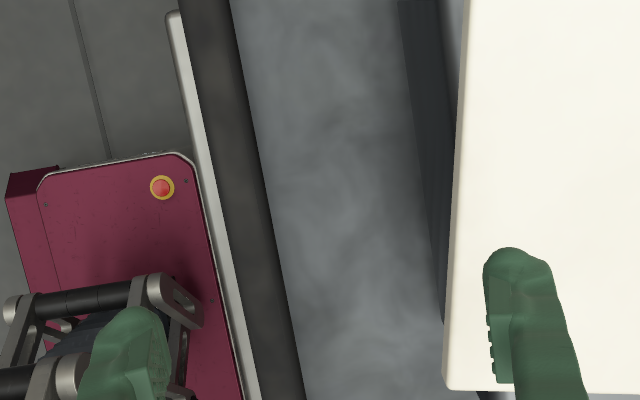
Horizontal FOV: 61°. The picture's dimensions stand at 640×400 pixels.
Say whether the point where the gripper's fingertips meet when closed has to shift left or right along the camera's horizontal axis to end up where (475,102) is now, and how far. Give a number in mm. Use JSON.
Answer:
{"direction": "right", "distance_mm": 58}

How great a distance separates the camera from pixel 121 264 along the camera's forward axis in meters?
1.084

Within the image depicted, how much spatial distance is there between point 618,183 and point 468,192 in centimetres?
5.8

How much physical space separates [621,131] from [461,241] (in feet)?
0.242

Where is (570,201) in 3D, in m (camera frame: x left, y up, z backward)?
(-0.099, -0.001, -0.217)

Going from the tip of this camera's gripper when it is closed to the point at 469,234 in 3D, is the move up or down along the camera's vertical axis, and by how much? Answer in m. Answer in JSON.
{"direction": "up", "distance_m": 0.021}

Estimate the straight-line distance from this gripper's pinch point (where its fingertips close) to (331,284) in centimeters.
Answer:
20.9

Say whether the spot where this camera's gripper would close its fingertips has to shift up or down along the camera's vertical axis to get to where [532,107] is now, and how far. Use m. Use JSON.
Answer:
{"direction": "up", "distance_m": 0.070}

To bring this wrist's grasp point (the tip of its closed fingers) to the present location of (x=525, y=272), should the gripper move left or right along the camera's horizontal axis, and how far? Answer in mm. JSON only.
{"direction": "right", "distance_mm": 54}

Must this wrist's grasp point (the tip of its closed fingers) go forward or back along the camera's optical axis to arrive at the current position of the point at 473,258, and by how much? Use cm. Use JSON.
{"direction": "forward", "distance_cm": 5.2}

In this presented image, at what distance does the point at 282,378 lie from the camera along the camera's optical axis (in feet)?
1.196

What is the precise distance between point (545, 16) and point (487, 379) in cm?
14.7

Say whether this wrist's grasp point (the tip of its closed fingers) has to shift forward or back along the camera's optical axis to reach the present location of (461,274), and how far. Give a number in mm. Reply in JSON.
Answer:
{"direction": "forward", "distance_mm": 53}

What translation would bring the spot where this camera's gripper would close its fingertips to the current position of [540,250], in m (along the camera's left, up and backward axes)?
(-0.088, 0.015, -0.051)

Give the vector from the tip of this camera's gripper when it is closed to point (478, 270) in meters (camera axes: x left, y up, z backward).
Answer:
(-0.063, 0.006, -0.053)

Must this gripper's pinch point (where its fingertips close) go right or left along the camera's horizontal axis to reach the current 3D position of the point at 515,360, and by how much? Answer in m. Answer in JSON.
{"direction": "right", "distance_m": 0.039}

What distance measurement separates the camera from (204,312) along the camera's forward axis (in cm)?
109.8

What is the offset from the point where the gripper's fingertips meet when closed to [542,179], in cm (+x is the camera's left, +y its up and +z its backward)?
(-8.6, 4.3, -4.5)

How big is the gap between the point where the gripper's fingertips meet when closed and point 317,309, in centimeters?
21.5

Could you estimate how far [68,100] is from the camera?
4.233ft
